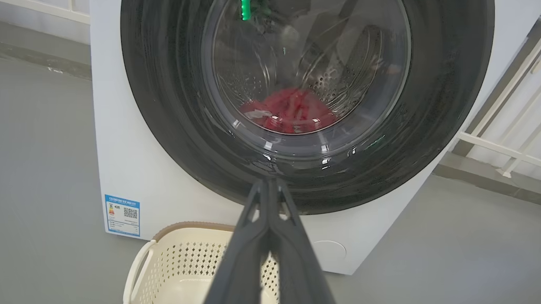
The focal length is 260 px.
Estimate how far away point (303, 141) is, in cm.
45.4
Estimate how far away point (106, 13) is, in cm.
30.8
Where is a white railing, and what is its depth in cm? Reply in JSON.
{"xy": [78, 17], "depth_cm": 86.0}
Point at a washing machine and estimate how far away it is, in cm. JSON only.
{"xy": [238, 26], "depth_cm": 35.6}
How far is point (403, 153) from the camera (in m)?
0.377
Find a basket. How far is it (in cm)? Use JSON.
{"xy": [166, 287], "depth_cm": 46.9}
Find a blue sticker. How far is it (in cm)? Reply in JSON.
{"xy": [122, 208], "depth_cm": 47.6}
